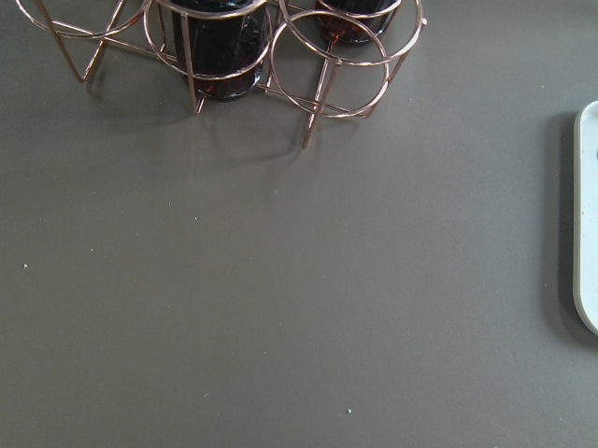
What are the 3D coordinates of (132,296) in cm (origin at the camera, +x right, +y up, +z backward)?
(-11.7, -4.9, -30.4)

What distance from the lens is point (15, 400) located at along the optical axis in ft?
0.905

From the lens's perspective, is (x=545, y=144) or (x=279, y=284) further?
(x=545, y=144)

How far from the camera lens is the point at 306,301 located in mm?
324

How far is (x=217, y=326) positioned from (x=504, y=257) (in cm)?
23.8

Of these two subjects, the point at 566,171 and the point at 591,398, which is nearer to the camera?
the point at 591,398

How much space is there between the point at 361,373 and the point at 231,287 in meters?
0.114

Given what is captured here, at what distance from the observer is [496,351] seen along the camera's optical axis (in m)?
0.339

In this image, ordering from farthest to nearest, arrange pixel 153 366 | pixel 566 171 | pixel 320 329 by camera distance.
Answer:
pixel 566 171
pixel 320 329
pixel 153 366

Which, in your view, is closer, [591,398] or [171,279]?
[171,279]

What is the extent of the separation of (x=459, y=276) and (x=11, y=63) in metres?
0.386

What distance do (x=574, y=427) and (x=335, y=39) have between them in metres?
0.369

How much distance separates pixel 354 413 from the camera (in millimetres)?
309

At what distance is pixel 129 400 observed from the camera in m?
0.287

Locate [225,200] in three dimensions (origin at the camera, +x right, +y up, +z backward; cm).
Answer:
(-5.6, 2.0, -33.2)

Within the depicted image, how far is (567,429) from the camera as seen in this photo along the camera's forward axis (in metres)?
0.333

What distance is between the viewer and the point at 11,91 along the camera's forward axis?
0.325m

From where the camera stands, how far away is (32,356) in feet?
0.931

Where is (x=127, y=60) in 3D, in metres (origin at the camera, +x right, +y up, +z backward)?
(-0.138, 0.133, -0.348)

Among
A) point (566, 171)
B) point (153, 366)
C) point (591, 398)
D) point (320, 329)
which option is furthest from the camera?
point (566, 171)

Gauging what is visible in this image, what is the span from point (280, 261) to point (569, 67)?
0.348 m

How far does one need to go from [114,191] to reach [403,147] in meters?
0.233

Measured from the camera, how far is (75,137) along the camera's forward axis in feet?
1.065
